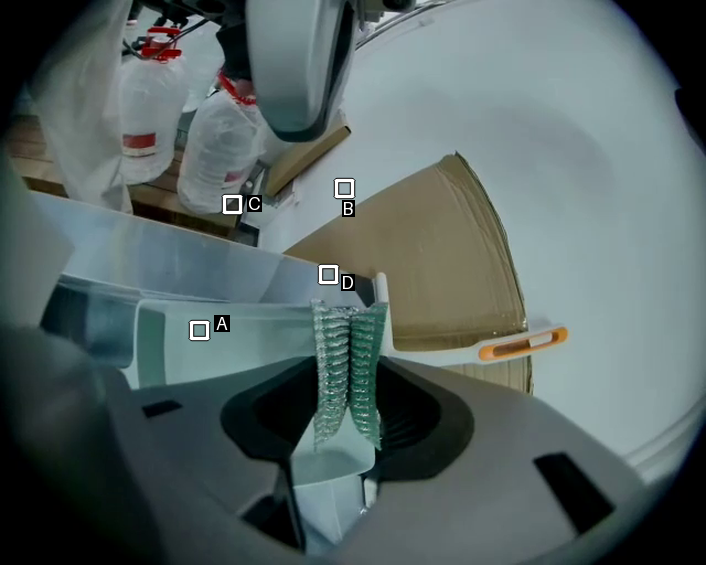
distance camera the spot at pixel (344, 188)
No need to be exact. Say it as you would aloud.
Four hundred forty-four millimetres.

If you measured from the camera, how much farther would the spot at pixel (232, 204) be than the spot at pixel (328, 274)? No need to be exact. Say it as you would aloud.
Five hundred seven millimetres.

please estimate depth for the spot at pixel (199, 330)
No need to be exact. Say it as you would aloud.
One hundred fifteen millimetres.

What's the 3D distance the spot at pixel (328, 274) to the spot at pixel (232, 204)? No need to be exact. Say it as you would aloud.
Eight hundred fifty-three millimetres.

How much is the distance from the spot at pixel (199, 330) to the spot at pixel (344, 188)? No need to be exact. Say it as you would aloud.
Four hundred sixty-two millimetres.

